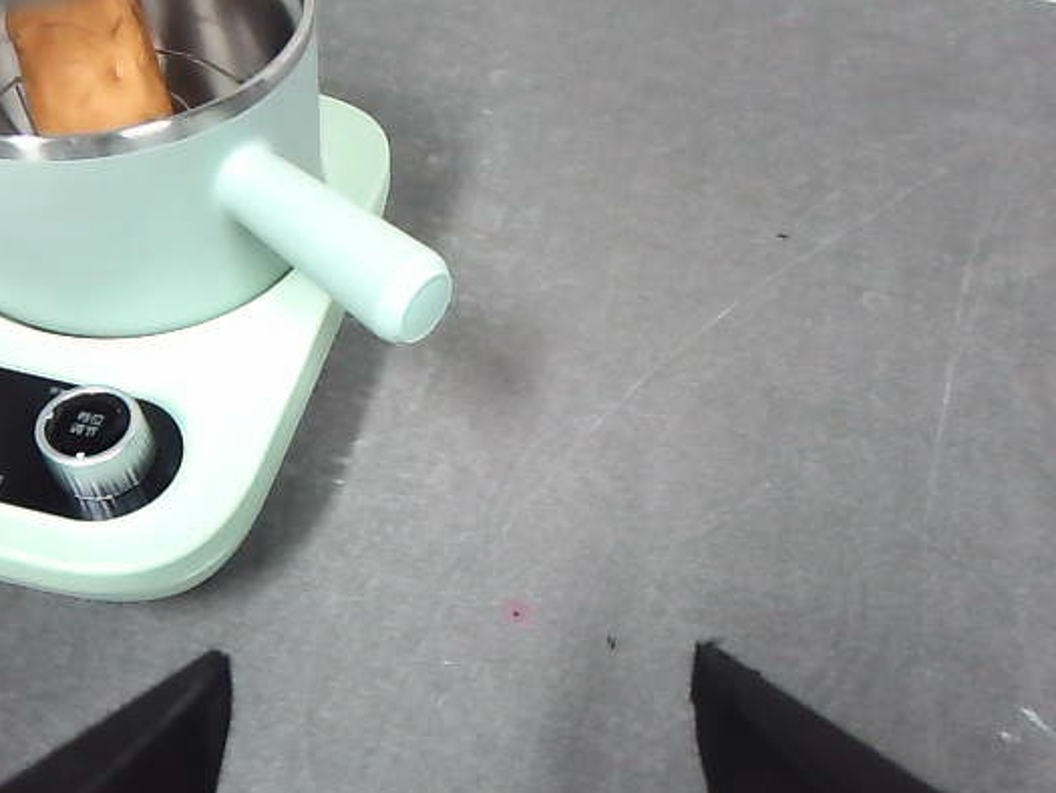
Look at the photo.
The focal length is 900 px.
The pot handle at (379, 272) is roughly 27 mm across.
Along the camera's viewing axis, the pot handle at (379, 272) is 276 mm out.
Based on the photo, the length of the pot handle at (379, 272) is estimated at 88 mm.
